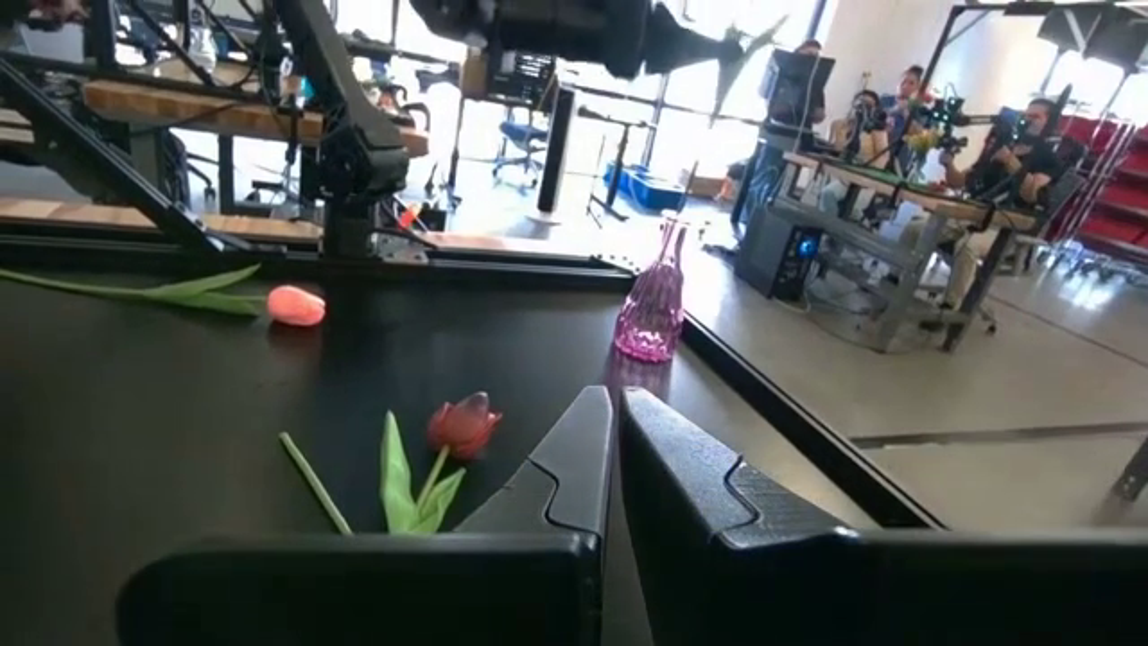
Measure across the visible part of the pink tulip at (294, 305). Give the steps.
Real size ≈ 4.6 cm
Endpoints: (268, 305), (323, 305)
Size in pixels = 323 - 268 = 55 px
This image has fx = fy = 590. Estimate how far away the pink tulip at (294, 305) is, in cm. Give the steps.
Depth = focal length × real size / size in pixels = 590 × 4.6 / 55 = 49.3 cm
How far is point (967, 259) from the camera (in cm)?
317.1
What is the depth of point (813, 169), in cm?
358.4
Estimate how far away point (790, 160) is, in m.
3.561
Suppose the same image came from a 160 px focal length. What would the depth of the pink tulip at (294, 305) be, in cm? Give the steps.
Depth = focal length × real size / size in pixels = 160 × 4.6 / 55 = 13.4 cm
